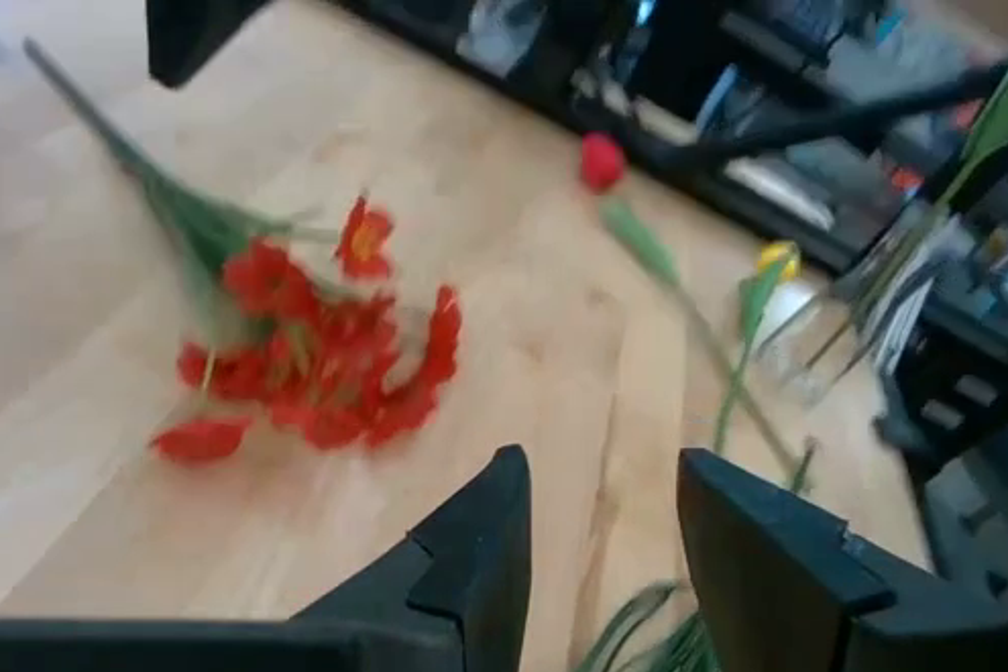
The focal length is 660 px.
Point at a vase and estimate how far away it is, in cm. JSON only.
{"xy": [848, 328], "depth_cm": 47.5}
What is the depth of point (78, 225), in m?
0.302
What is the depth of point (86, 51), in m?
0.385
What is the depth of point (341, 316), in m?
0.282
